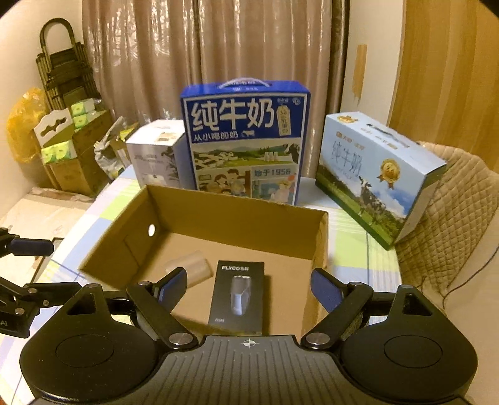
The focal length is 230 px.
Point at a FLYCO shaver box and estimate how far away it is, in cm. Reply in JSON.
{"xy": [236, 311], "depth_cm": 32.3}
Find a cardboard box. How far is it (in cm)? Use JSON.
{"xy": [380, 176], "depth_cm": 40.6}
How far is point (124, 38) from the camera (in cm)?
109.8
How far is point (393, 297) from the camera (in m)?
0.08
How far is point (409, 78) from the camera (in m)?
0.38
